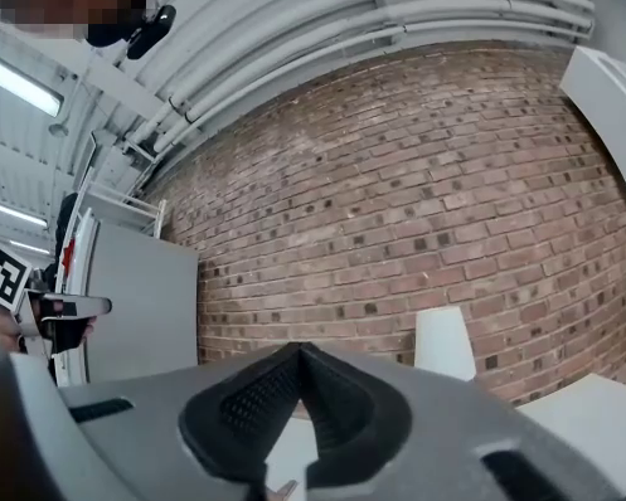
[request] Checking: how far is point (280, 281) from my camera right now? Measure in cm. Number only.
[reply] 74.4
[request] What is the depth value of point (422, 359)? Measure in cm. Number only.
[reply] 39.7
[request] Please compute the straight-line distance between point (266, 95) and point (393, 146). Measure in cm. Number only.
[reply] 105.2
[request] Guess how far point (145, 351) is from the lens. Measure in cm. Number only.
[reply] 53.0
